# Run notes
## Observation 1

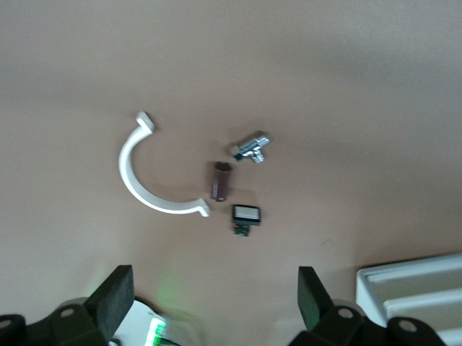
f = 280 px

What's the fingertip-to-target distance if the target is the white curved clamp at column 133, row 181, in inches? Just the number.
13.2

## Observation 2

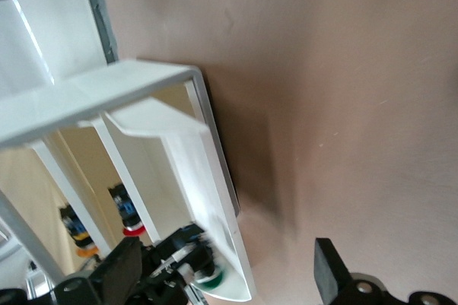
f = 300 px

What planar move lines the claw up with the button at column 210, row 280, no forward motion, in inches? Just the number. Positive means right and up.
(-1.6, -6.1)

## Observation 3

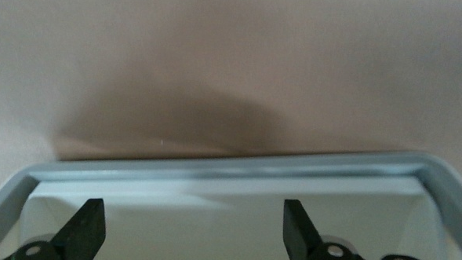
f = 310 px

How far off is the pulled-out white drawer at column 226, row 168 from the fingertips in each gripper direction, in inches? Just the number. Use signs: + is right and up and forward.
(0.7, 0.7, 1.2)

